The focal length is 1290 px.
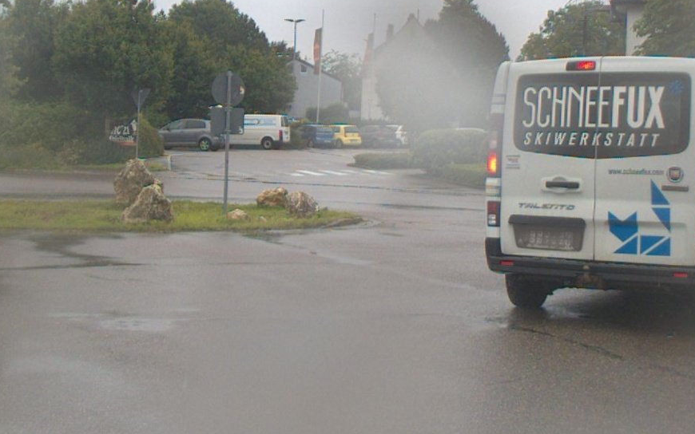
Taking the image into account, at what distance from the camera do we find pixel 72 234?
1731 centimetres

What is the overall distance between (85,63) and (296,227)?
1128 inches

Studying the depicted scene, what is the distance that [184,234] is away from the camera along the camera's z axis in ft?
58.1

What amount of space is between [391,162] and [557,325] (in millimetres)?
36998

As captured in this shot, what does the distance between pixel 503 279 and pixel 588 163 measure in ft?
3.44

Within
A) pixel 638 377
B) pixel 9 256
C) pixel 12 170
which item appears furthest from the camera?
pixel 12 170

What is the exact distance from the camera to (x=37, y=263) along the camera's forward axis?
12.8 m

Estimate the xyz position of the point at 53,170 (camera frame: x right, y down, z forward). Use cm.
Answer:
(-985, -146, 4272)

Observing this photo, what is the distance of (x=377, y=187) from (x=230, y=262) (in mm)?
24025

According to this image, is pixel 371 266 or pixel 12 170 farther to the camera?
pixel 12 170

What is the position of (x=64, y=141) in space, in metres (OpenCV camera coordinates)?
(-10.77, -2.72, 48.45)

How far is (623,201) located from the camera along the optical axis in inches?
381

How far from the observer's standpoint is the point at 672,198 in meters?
9.54

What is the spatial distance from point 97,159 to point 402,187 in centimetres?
1466

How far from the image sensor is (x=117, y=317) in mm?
9470

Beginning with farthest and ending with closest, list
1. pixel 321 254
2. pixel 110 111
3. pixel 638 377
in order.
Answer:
pixel 110 111, pixel 321 254, pixel 638 377

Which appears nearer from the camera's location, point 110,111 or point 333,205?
point 333,205

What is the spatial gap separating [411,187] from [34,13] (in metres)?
21.3

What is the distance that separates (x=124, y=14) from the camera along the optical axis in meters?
46.6

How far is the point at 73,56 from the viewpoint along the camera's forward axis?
45.5 metres

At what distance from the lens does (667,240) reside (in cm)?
956

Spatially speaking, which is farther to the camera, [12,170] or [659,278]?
[12,170]

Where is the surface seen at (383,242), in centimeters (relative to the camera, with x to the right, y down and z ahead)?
(46, 32, 1709)
